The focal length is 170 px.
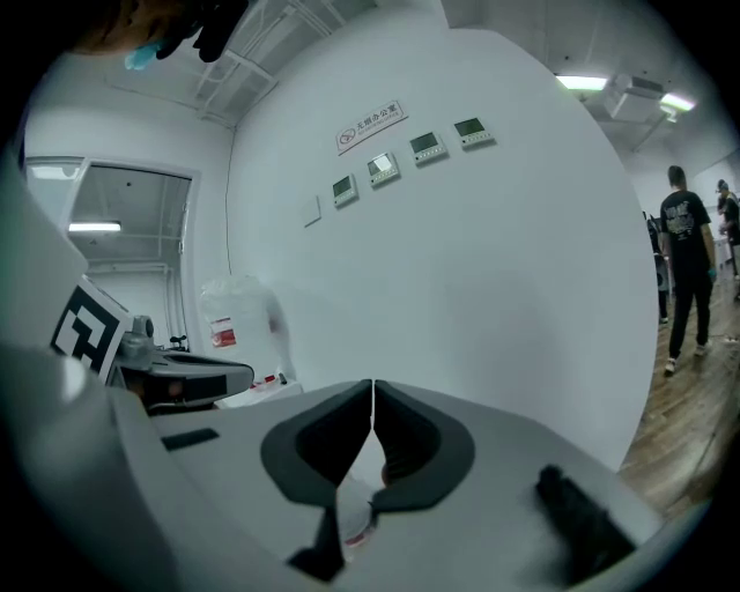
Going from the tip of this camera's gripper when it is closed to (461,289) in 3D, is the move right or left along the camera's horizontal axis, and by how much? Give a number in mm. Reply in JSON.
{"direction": "right", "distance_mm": 210}

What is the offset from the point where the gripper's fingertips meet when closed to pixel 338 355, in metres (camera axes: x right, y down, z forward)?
(-0.109, 0.145, 0.457)

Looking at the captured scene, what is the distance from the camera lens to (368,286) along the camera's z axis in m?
0.490

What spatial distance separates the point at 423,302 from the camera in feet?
1.371

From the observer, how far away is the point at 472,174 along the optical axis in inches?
13.08

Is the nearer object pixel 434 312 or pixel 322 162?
pixel 434 312

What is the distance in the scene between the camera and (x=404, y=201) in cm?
42.0

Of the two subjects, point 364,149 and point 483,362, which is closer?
point 483,362

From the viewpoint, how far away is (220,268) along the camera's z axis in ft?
3.410

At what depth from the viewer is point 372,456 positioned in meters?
0.527

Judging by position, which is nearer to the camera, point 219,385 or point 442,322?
point 219,385

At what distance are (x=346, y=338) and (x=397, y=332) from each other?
0.573 feet

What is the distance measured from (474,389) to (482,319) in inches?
6.94

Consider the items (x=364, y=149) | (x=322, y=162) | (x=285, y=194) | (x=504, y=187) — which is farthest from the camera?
(x=285, y=194)

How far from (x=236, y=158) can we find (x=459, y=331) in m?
1.899

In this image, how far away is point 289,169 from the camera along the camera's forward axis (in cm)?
63.6

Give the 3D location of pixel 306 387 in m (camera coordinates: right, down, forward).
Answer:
(-0.280, 0.389, 0.667)

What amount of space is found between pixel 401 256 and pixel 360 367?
355mm

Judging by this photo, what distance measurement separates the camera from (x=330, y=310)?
1.851ft

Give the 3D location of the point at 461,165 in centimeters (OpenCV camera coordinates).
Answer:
(21.7, -31.9, 34.0)

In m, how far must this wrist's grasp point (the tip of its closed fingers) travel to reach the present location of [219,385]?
0.135

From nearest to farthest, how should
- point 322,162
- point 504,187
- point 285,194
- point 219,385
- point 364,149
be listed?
point 219,385 → point 504,187 → point 364,149 → point 322,162 → point 285,194

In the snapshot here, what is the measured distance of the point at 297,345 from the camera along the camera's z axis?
26.25 inches

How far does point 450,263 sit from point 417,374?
0.970 feet

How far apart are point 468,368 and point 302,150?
0.991 meters

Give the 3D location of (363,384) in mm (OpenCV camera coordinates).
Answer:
(-6, 54, 100)

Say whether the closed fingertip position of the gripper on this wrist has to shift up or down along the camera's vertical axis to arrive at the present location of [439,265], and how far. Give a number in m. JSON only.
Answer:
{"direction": "up", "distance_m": 0.127}
